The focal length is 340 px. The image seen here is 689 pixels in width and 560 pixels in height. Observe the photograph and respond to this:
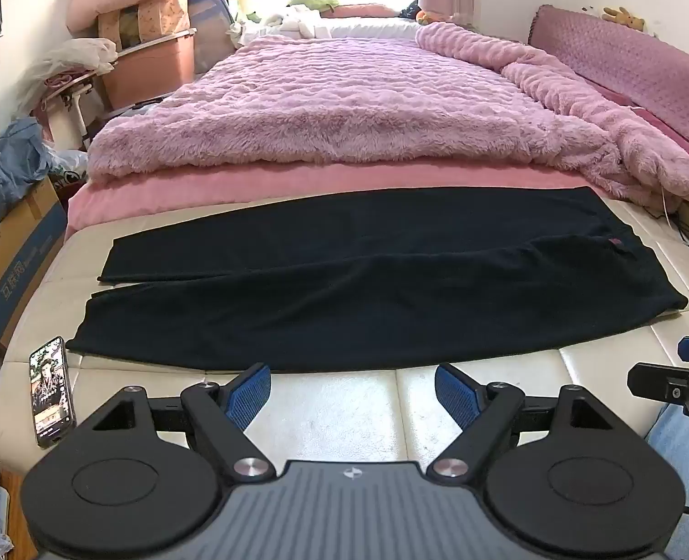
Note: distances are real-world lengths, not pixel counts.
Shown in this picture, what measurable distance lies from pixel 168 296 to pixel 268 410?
201 millimetres

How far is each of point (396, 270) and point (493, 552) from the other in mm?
365

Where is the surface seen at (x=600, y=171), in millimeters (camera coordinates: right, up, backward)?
(572, 247, -570)

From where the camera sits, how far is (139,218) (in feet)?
1.782

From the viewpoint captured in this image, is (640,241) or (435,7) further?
(435,7)

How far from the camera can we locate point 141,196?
0.557 meters

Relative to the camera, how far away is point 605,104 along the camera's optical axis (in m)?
0.576

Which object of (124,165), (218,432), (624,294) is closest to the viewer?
(218,432)

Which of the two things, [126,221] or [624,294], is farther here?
[126,221]

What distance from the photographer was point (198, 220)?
0.504 metres

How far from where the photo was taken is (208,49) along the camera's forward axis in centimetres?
168.7

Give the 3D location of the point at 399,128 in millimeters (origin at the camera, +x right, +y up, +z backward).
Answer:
(100, 277, -568)

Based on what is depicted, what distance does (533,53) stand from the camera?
100.7 centimetres

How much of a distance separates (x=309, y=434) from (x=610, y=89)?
2.075 metres

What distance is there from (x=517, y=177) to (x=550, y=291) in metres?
0.328

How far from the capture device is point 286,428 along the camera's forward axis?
11.20 inches

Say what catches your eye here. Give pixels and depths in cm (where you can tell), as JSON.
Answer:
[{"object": "cream padded bench", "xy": [341, 412], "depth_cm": 29.6}, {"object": "fluffy pink blanket", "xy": [351, 107], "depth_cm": 56.8}, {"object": "phone", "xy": [53, 391]}]

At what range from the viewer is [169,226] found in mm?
499
